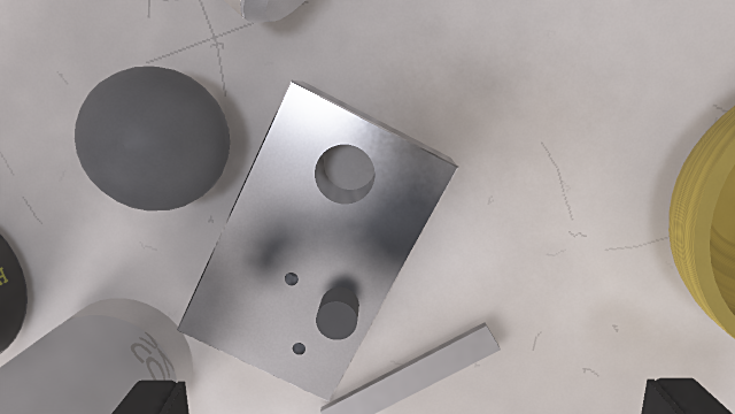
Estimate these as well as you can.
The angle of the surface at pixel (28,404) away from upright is 0°.
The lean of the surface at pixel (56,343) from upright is 0°.
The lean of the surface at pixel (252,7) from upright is 18°.
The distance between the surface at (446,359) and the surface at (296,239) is 0.074 m.
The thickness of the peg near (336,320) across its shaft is 0.012 m.
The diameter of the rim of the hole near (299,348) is 0.004 m.
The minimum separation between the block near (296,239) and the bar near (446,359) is 0.012 m.
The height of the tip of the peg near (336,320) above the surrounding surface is 0.011 m.
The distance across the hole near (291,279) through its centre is 0.004 m.
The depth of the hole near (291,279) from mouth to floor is 0.008 m.
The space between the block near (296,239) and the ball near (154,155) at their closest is 0.008 m.
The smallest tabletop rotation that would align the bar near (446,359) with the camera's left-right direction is 31°.
